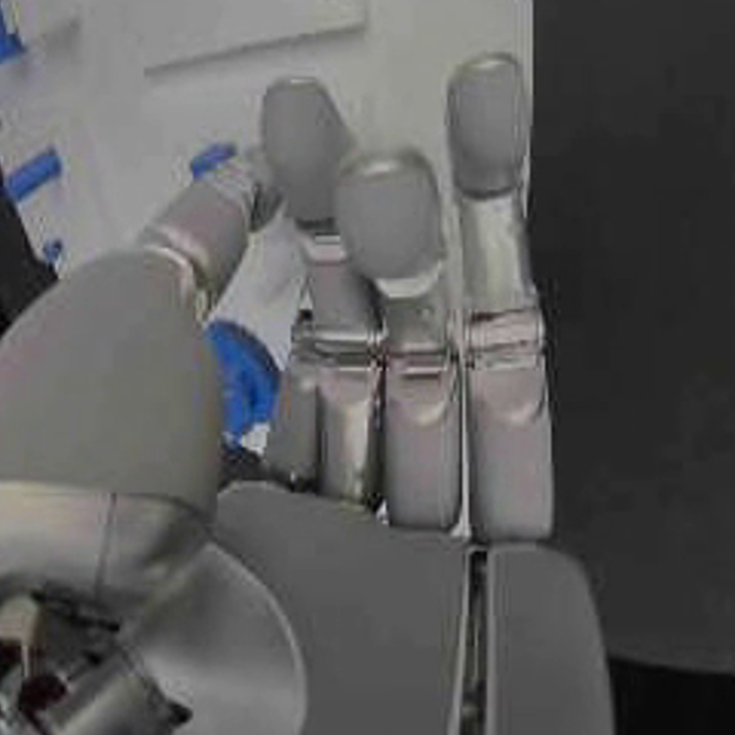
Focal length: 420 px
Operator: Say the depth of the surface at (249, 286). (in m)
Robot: About 0.199 meters.
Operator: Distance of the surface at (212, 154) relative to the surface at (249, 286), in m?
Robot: Looks like 0.068 meters.
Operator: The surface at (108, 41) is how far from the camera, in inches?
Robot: I'd estimate 5.5 inches.
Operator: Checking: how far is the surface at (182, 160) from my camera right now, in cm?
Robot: About 16.4 centimeters from the camera.
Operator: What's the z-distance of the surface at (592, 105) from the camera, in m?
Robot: 0.105 meters, roughly.
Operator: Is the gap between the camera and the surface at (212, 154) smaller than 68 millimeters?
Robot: no
